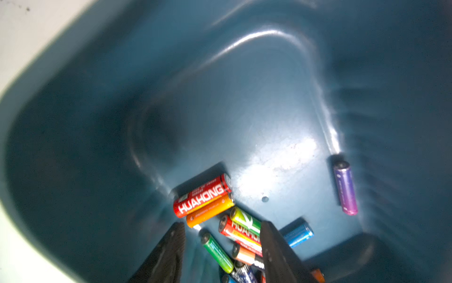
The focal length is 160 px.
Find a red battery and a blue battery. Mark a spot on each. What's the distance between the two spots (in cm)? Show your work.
Red battery: pixel (209, 192), depth ≈ 11.6 cm
Blue battery: pixel (302, 233), depth ≈ 13.6 cm
Difference across the image ≈ 8.8 cm
Depth difference = 13.6 − 11.6 = 2.0 cm
Total distance = √(difference across the image² + depth difference²) = √(8.8² + 2.0²) = 9.0 cm
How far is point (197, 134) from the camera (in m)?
0.113
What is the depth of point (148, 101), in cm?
10.6
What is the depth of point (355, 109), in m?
0.093
